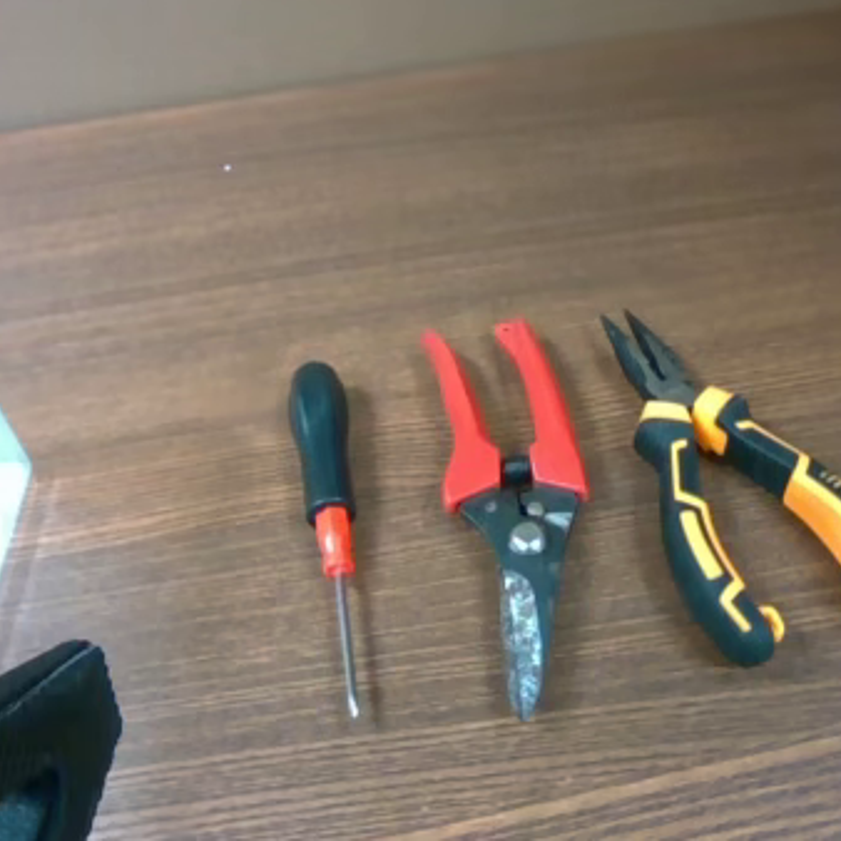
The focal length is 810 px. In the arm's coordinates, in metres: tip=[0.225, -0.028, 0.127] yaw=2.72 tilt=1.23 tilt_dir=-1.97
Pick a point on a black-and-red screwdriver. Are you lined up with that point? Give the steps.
Black-and-red screwdriver: pixel (329, 543)
Going straight down, the gripper lands: below the picture
Offset right in the picture ≈ -0.067 m
Offset up in the picture ≈ 0.113 m
Picture right, in the arm's axes = (cos(yaw), sin(yaw)) = (cos(2.72), sin(2.72)) = (-0.912, 0.409)
Picture up, in the arm's axes = (-sin(yaw), cos(yaw)) = (-0.409, -0.912)
Move = offset right · picture right + offset up · picture up = -0.067 · (-0.912, 0.409) + 0.113 · (-0.409, -0.912) = (0.015, -0.130) m
Goal = tip + move = (0.225, -0.028) + (0.015, -0.130) = (0.240, -0.158) m
Distance to move = √(0.015² + (-0.130)²) = 0.131 m
Lined up (within 0.02 m)? 0.131 ≥ 0.02, so no
